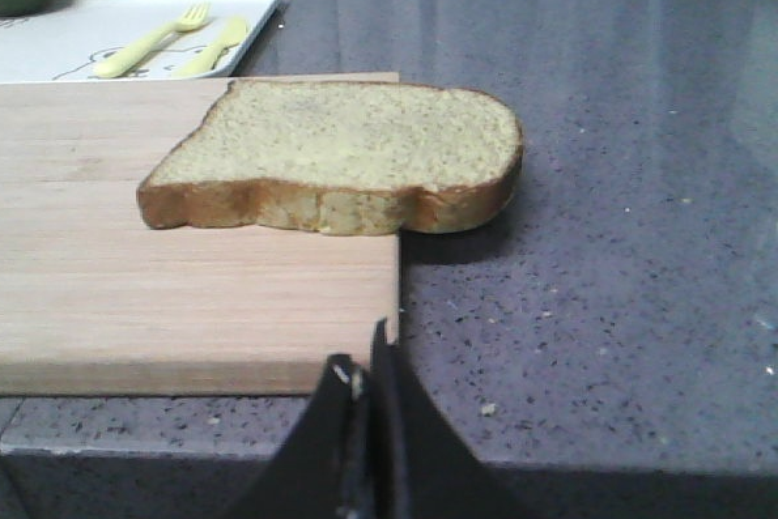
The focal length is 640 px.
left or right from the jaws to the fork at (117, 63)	left
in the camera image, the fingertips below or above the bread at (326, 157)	below
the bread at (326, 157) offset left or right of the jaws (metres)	0.016 to the left
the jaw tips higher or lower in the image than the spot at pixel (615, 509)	higher
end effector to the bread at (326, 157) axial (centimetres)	15.3
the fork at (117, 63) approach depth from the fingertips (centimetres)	35.2
